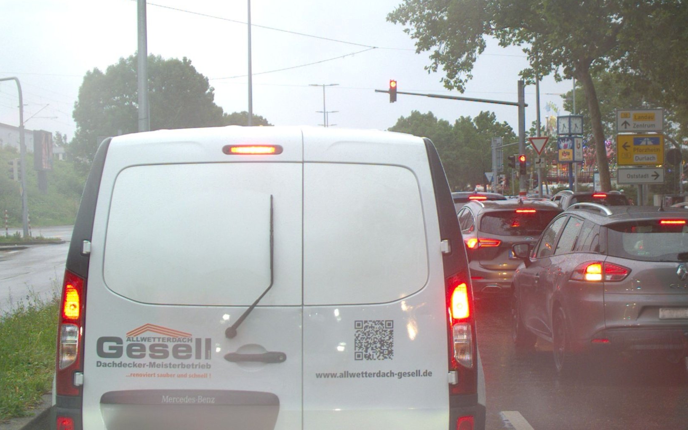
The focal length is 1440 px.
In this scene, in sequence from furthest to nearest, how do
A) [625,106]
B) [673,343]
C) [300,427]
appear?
1. [625,106]
2. [673,343]
3. [300,427]

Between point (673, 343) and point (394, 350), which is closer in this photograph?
point (394, 350)

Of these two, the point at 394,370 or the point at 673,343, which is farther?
the point at 673,343

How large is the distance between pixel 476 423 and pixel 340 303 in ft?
2.29

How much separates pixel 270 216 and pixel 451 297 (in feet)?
2.49

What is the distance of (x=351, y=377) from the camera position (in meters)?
5.52

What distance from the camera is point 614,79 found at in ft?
143

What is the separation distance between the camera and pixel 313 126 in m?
5.51

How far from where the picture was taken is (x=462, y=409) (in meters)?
5.52

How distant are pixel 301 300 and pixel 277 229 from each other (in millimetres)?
283

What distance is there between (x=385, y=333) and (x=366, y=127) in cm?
79

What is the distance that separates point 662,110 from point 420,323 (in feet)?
129

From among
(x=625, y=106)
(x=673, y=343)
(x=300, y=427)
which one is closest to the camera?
(x=300, y=427)

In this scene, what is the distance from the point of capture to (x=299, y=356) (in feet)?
18.0

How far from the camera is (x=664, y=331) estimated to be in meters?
11.3

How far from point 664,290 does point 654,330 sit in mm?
331

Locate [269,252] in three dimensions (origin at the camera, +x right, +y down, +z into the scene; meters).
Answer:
(-0.28, 0.14, 5.48)

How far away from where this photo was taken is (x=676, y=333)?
445 inches

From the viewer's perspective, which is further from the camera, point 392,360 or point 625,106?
point 625,106

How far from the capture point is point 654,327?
447 inches

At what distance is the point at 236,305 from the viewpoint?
18.0 ft

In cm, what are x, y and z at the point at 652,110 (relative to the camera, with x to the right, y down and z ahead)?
(930, -311, 4342)

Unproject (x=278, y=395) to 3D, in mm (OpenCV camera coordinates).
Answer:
(-250, 679, 5479)
